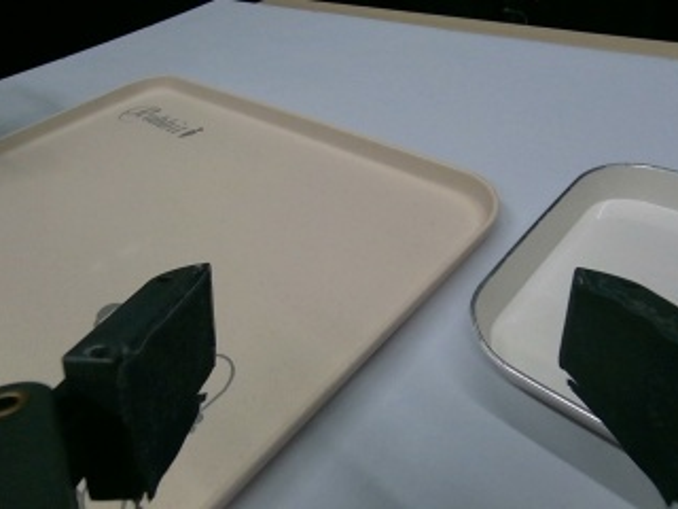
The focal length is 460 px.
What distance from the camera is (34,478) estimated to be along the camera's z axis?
4.7cm

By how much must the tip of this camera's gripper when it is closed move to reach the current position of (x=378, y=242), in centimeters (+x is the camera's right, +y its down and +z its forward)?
(1.1, -1.3, 12.7)

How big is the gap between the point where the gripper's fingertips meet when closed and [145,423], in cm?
6.2

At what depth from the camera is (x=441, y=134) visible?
31.5 centimetres

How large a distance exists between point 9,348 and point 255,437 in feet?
0.463

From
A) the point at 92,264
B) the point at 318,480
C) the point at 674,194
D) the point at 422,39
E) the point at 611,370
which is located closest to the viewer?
the point at 611,370

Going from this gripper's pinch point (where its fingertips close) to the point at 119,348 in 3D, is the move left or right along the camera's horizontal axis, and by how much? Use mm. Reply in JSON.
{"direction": "left", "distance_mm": 40}

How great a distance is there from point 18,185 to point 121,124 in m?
0.098

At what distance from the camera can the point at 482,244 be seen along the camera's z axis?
23.0 cm

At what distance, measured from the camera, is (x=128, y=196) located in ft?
1.018

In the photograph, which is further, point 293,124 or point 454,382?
point 293,124

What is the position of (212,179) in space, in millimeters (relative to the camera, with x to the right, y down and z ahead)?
(-84, -50, 309)

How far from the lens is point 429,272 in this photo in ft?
0.715

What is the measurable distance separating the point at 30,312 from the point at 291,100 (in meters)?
0.252

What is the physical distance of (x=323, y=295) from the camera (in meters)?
0.218

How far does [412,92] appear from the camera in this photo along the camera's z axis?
36.8 centimetres

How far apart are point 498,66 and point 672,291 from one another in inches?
9.82

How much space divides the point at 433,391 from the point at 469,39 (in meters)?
0.365

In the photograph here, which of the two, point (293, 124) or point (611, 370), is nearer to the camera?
point (611, 370)

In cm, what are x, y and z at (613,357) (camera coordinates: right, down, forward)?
(4.7, 1.8, 7.8)

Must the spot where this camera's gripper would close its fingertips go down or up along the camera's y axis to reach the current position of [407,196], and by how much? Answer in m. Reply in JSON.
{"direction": "up", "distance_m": 0.040}

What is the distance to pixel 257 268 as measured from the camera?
238 millimetres

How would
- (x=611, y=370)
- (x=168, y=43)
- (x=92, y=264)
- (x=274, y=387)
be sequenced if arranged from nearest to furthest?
(x=611, y=370)
(x=274, y=387)
(x=92, y=264)
(x=168, y=43)

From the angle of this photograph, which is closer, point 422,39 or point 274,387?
point 274,387

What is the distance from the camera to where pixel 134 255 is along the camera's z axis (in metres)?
0.262

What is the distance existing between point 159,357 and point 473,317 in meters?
0.135

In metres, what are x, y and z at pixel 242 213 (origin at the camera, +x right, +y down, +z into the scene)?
(-0.057, -0.025, 0.276)
